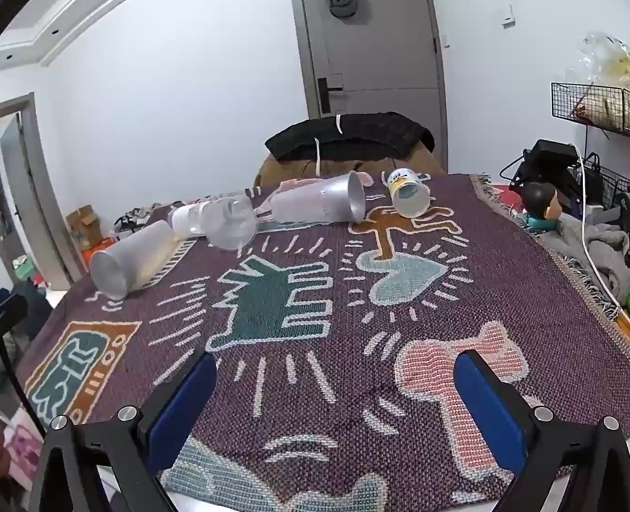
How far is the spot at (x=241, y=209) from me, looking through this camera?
42.2cm, roughly.
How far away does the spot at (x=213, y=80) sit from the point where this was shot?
It's about 152.6cm away.
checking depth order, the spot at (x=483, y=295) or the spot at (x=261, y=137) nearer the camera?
That would be the spot at (x=483, y=295).
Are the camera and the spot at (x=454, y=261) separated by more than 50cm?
No
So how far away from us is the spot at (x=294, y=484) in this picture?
The depth is 13.8cm.
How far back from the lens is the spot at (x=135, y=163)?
Close to 181.0cm.
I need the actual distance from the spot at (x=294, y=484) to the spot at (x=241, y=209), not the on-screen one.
That's roughly 37.0cm.
